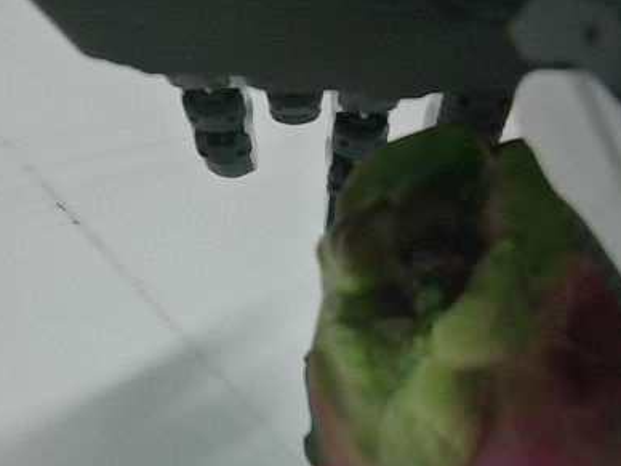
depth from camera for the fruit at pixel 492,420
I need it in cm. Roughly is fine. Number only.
11
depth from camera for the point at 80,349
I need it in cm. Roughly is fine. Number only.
35
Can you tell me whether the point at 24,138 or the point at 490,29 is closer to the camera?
point at 490,29
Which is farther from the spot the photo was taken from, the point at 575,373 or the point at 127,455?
point at 127,455
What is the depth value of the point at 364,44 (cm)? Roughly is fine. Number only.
9
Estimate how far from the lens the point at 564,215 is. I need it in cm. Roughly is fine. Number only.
11
